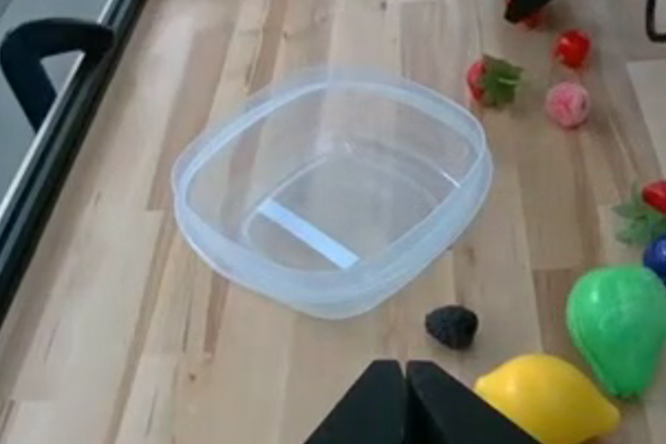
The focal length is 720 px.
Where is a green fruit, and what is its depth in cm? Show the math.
Pixel: (620, 301)
Opposite edges: (619, 266), (619, 396)
Span in pixels = 396 - 266 = 130 px
Physical span ≈ 6.2 cm
Distance from the camera = focal length × physical span / span in pixels = 720 × 6.2 / 130 = 34.3 cm
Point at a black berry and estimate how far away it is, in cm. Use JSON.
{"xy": [455, 323], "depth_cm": 38.1}
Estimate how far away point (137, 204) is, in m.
0.505
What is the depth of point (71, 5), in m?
2.822
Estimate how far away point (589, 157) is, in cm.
47.3
